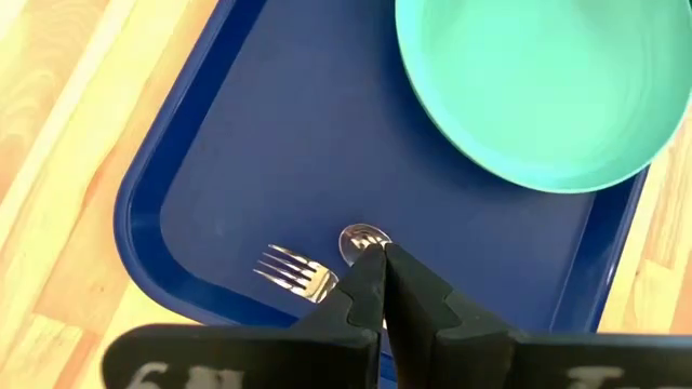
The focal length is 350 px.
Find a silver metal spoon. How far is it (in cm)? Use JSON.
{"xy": [361, 236], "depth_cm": 25.9}
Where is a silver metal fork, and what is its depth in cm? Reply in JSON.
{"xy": [301, 276], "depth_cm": 25.1}
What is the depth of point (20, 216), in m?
0.230
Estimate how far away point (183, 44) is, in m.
0.255
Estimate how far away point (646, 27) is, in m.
0.282
